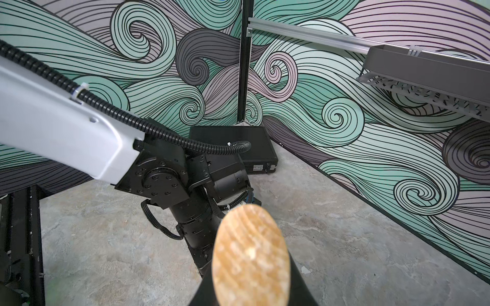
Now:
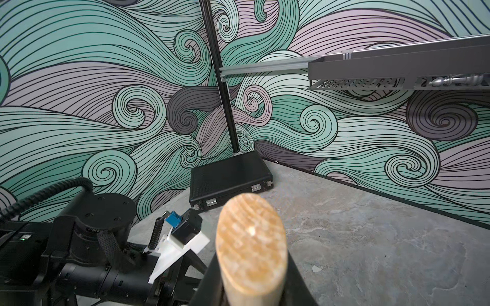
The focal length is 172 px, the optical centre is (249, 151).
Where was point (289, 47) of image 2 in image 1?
[343, 20]
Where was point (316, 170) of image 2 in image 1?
[321, 167]
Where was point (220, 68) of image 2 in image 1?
[250, 18]
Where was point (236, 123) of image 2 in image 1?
[248, 89]
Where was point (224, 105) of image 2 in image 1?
[242, 65]
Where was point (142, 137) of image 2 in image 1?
[142, 73]
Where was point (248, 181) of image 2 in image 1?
[252, 159]
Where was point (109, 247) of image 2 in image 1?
moved
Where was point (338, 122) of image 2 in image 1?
[365, 125]
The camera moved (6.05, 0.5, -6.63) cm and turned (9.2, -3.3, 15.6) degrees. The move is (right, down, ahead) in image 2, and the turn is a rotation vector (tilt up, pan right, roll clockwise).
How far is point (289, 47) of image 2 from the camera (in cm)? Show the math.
Same point in image 1: (343, 20)
Lens distortion: small, but non-square pixels can throw off triangulation
Depth by eye ~ 57.6 cm
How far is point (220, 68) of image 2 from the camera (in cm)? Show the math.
Same point in image 1: (250, 18)
Lens distortion: small, but non-square pixels can throw off triangulation
Depth by eye ~ 79.0 cm
